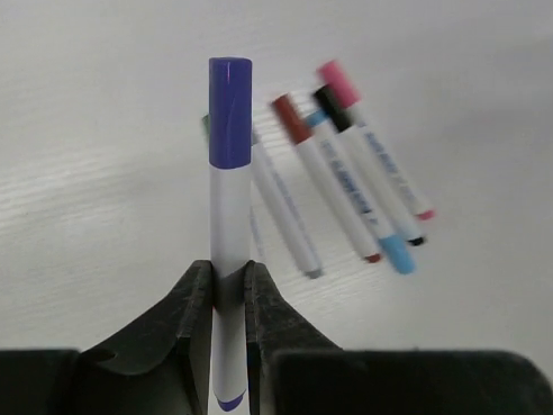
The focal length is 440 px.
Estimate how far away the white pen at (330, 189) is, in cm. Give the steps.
Real span ~ 12.1 cm
Endpoints: (277, 99), (373, 261)
Apparent span = sqrt((373 - 277)**2 + (261 - 99)**2) = 188 px
Distance from the camera = focal length * real span / apparent span = 440 * 12.1 / 188 = 28.3 cm
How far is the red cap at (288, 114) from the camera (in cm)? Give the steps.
Real span ~ 3.0 cm
Endpoints: (279, 98), (304, 141)
Apparent span = sqrt((304 - 279)**2 + (141 - 98)**2) = 50 px
Distance from the camera = focal length * real span / apparent span = 440 * 3.0 / 50 = 26.4 cm
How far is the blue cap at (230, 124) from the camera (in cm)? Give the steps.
Real span ~ 3.2 cm
Endpoints: (230, 57), (230, 168)
Apparent span = 168 - 57 = 111 px
Distance from the camera = focal length * real span / apparent span = 440 * 3.2 / 111 = 12.7 cm
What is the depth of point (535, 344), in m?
0.32
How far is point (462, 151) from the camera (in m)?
0.30
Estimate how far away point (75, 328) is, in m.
0.26
